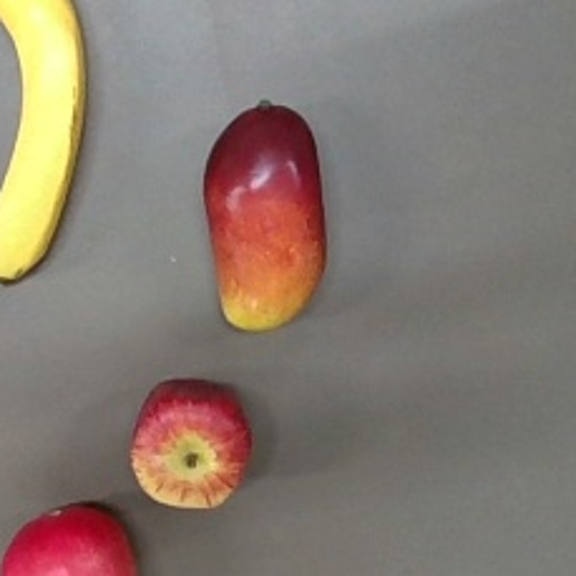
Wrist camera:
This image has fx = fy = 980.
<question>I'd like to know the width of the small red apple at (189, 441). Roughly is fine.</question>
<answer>It's about 63 millimetres across.</answer>
